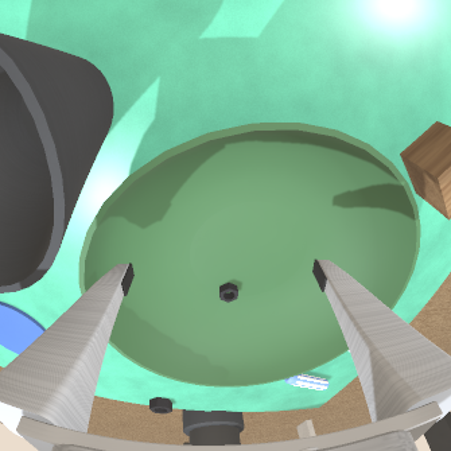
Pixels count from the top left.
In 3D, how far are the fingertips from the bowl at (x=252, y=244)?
4.9 cm
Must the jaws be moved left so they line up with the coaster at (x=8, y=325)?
yes
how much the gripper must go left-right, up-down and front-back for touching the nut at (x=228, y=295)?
0.4 cm right / 5.5 cm down / 4.4 cm forward
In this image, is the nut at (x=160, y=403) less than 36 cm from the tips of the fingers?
yes
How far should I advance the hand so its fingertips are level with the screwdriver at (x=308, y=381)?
6.2 cm
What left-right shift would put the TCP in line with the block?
13.0 cm right
